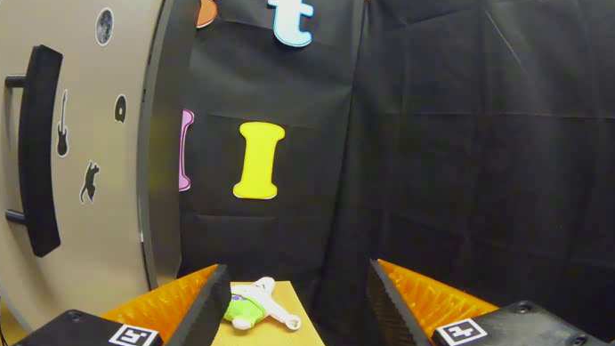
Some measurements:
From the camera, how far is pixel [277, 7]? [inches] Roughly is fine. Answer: 35 inches.
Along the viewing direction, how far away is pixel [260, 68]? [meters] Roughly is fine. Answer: 0.91 meters.
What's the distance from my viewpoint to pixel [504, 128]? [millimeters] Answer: 566 millimeters.
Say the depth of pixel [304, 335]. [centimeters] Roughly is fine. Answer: 61 centimeters.
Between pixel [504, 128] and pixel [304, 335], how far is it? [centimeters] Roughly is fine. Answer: 74 centimeters.
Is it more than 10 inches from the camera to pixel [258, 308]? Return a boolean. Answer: True
